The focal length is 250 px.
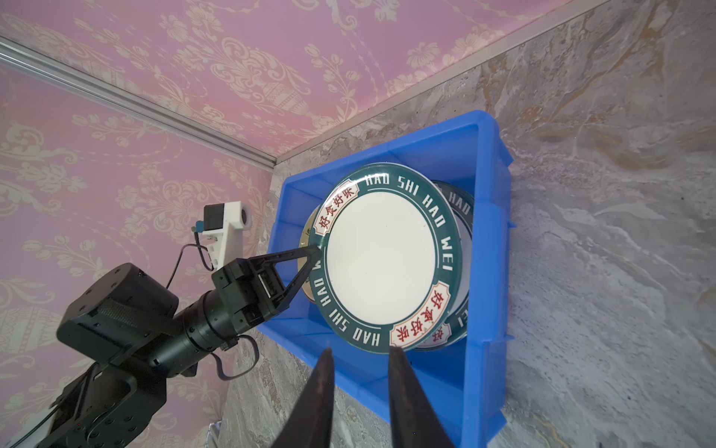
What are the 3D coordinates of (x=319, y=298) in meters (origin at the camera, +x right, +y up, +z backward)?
(-0.051, -0.093, -0.315)

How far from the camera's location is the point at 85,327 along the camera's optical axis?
221mm

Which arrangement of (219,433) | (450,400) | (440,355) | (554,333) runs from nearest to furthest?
1. (554,333)
2. (450,400)
3. (440,355)
4. (219,433)

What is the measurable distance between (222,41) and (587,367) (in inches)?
23.27

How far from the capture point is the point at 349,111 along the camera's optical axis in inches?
20.92

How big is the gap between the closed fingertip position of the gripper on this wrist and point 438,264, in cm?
15.1

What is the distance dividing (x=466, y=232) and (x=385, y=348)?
0.441 feet

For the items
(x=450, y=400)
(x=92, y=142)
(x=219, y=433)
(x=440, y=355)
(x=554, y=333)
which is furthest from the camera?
(x=219, y=433)

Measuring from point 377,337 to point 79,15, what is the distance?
641 mm

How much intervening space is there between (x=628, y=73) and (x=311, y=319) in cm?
49.3

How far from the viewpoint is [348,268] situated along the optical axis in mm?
297

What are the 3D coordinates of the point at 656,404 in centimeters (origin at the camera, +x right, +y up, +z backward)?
(19.9, -11.7, -16.8)

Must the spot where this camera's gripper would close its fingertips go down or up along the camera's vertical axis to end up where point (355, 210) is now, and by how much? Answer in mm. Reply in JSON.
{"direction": "up", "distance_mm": 59}

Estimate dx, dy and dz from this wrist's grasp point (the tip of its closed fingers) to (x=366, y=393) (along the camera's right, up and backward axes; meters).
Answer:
(0.007, -0.098, -0.134)

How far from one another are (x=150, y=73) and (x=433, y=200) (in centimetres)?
62.8

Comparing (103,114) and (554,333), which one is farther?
(103,114)

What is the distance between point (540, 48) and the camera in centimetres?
27.9

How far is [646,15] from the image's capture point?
22.0cm

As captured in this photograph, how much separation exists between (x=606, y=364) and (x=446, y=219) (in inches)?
6.03

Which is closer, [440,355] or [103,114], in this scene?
[440,355]

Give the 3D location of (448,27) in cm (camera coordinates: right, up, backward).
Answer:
(11.6, 23.5, -33.1)

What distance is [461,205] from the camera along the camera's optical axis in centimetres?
26.5

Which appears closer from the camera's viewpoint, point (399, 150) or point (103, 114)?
point (399, 150)

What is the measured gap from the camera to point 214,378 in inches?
27.81

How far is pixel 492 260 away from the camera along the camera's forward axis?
174 mm

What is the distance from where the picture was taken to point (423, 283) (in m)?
0.236

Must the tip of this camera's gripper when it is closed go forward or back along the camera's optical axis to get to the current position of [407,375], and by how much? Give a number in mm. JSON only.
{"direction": "back", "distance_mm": 17}
